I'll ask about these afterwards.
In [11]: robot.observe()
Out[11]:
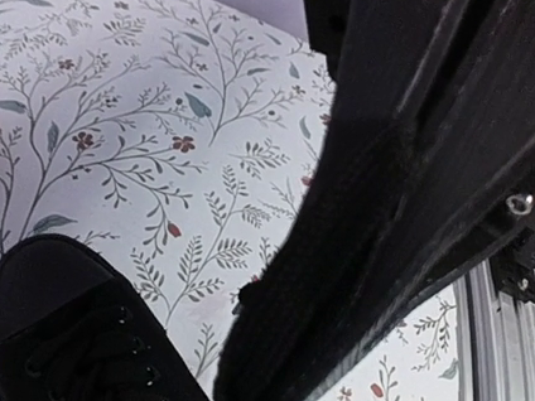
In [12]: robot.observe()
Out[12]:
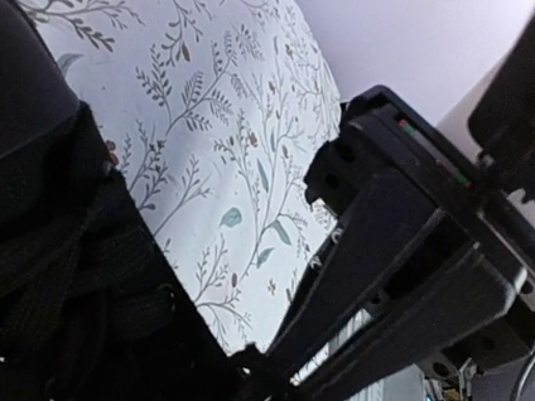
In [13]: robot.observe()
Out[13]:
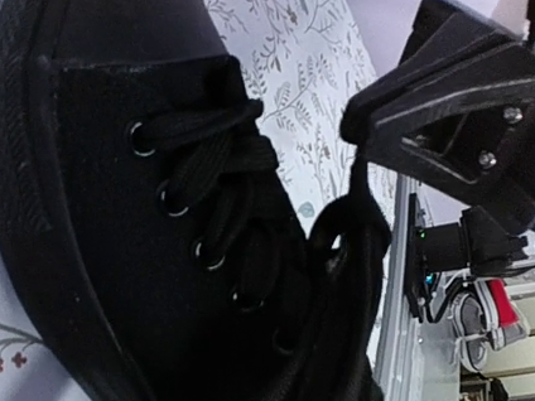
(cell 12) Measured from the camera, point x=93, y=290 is 8.3cm away.
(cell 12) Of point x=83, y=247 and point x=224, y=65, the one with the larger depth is point x=224, y=65.
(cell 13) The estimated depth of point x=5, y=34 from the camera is 8.4cm.
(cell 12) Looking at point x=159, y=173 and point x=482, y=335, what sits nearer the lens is point x=482, y=335.
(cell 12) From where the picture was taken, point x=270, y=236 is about 27.9cm away.
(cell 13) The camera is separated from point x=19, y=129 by 8.1cm.
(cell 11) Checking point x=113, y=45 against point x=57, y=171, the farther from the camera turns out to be point x=113, y=45.
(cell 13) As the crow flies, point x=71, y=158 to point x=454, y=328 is 91.9cm.
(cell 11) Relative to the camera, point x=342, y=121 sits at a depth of 6.1cm.
